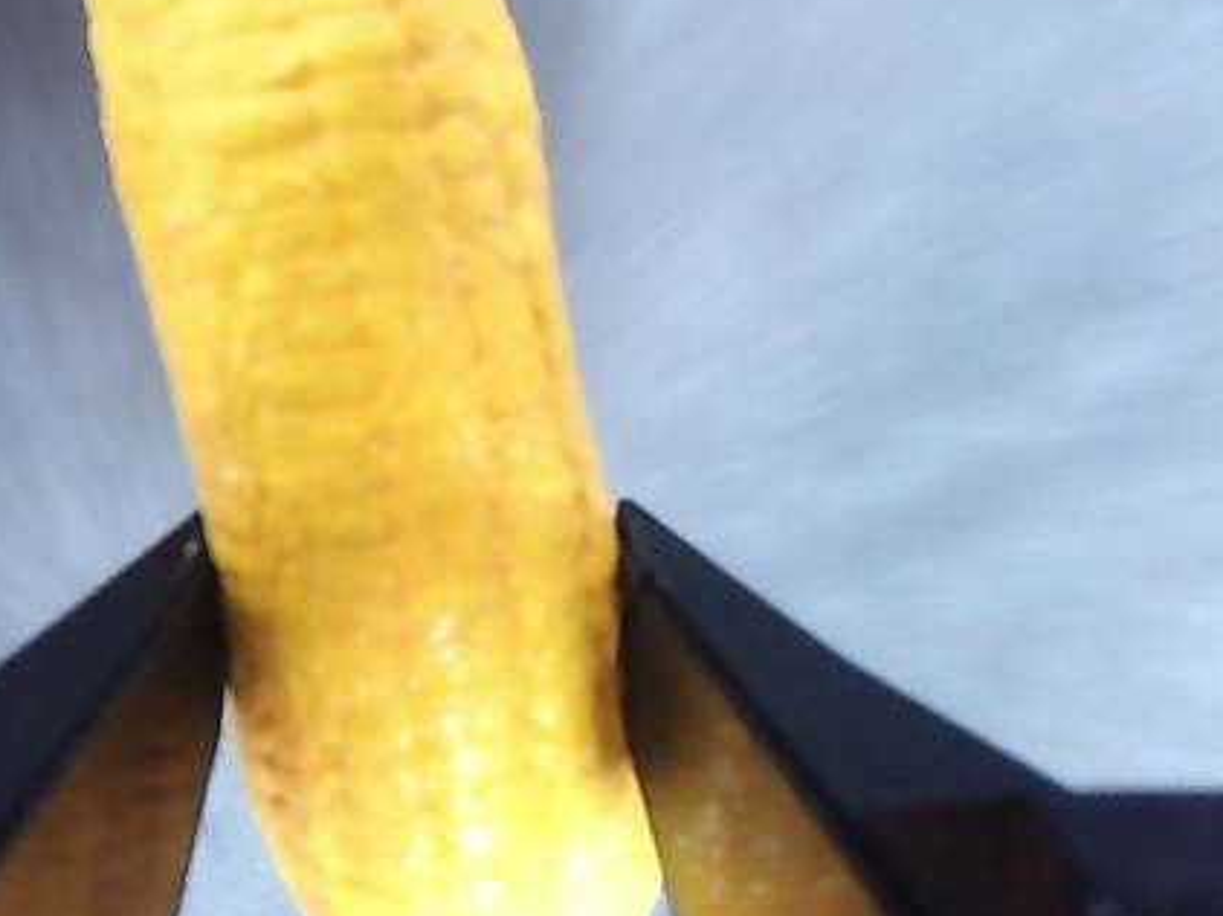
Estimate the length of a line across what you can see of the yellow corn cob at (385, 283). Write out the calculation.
True size ≈ 3.7 cm
Endpoints: (161, 334), (555, 246)
Size in the image = √((555 - 161)² + (334 - 246)²) = 404 px
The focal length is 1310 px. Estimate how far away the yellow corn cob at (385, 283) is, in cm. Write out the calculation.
Depth = focal length · true size / size in the image = 1310 · 3.7 / 404 = 12.0 cm
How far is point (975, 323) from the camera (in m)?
0.23
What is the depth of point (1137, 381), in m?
0.23
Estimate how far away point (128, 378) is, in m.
0.20
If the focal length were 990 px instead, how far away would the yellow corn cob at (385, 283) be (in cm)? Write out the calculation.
Depth = focal length · true size / size in the image = 990 · 3.7 / 404 = 9.1 cm
